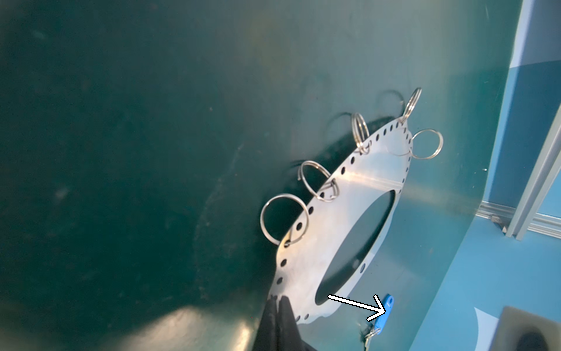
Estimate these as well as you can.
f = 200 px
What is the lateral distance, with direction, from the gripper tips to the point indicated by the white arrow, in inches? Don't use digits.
right five inches
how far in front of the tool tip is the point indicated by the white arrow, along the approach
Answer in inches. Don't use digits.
four inches
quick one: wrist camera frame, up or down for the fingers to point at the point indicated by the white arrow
down
